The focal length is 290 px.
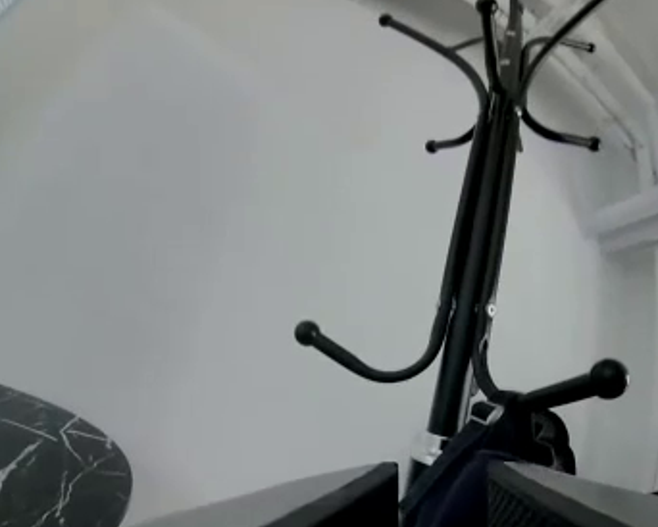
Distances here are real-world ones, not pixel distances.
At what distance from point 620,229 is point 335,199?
1.441 meters

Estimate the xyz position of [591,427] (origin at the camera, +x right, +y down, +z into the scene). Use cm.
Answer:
(119.9, 77.0, 83.9)

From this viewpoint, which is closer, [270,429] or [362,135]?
[270,429]

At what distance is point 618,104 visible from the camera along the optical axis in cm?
106.6

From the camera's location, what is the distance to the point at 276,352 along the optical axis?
792mm

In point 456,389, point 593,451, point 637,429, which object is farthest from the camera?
point 593,451

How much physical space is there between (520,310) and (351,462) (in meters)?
0.844

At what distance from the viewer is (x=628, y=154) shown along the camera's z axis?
3.965ft

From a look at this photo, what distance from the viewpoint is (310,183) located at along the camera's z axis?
37.19 inches

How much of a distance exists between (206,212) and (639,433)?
1.879 metres

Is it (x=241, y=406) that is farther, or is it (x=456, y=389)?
(x=241, y=406)

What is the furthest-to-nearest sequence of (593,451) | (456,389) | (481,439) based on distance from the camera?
(593,451) → (456,389) → (481,439)

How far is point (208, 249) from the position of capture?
85.1 centimetres

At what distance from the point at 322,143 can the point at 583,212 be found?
1.369 metres

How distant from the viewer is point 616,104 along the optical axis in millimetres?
1070

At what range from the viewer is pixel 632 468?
0.577 metres

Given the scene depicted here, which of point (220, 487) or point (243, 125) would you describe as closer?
point (220, 487)

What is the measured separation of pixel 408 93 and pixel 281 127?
532 millimetres

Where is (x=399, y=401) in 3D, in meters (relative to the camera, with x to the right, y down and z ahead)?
(0.190, 0.410, 0.790)

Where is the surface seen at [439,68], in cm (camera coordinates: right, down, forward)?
(42.7, -92.2, 119.5)

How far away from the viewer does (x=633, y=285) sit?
94.5 cm

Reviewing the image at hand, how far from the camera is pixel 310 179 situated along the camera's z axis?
94.7 centimetres

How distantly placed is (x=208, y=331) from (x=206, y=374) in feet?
0.357
